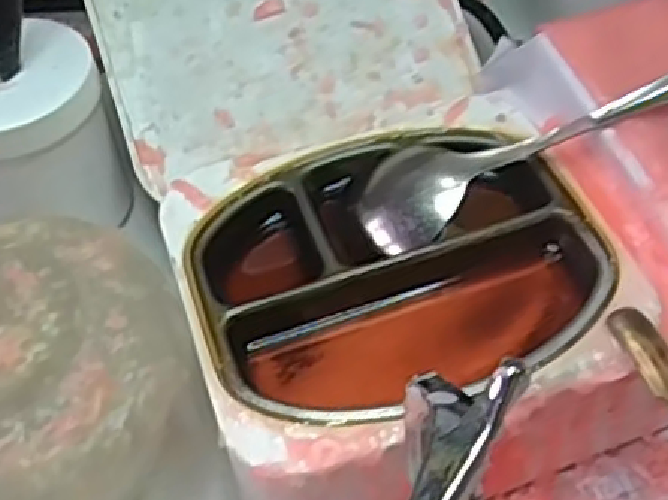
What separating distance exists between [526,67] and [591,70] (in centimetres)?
2.4

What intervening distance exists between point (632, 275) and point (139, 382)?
0.426ft

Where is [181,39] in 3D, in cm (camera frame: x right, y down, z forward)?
(-5.1, -7.1, 30.3)

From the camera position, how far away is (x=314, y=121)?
0.999 ft

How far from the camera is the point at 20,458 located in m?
0.208

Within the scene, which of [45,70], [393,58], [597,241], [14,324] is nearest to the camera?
[14,324]

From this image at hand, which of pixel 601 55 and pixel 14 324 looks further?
pixel 601 55

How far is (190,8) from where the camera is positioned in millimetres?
304

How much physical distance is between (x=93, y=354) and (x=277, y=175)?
76mm

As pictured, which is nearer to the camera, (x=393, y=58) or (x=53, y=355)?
(x=53, y=355)

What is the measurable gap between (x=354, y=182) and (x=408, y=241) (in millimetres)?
24

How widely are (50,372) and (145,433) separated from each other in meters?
0.027

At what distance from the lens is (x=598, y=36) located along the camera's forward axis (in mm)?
269

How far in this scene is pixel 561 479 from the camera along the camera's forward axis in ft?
0.838

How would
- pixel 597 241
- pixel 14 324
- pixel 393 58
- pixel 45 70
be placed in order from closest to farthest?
pixel 14 324, pixel 597 241, pixel 45 70, pixel 393 58

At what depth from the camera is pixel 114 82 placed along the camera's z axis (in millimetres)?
295

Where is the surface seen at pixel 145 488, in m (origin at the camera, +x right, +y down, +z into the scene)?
(-0.054, 0.069, 0.264)

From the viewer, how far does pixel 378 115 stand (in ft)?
1.008

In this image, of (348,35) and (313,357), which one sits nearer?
(313,357)

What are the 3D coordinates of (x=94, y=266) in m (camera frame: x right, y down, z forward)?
(-0.062, 0.004, 0.238)

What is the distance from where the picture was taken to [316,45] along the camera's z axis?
0.309 metres

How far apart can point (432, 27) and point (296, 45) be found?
4.9 cm

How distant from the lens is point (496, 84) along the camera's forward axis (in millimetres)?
290
